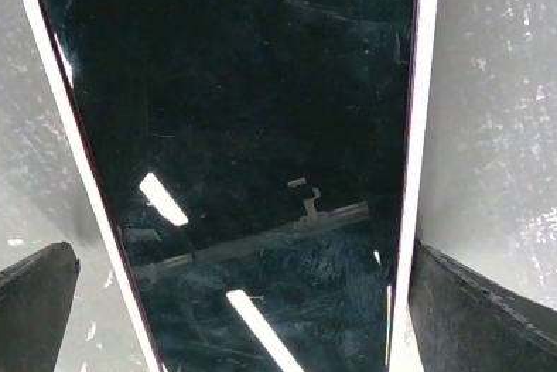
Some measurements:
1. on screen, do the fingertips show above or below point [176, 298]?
above
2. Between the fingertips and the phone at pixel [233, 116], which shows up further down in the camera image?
the fingertips
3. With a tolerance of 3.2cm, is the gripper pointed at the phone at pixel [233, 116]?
no
